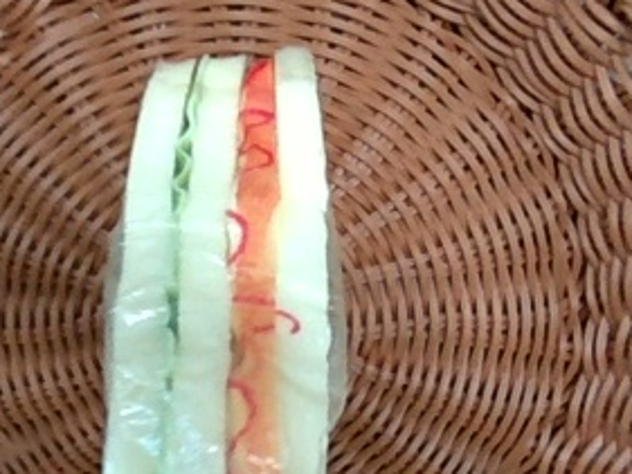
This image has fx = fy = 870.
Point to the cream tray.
cream tray not found
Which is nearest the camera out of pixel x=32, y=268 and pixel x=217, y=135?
pixel x=217, y=135
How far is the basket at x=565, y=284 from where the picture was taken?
28.3 cm
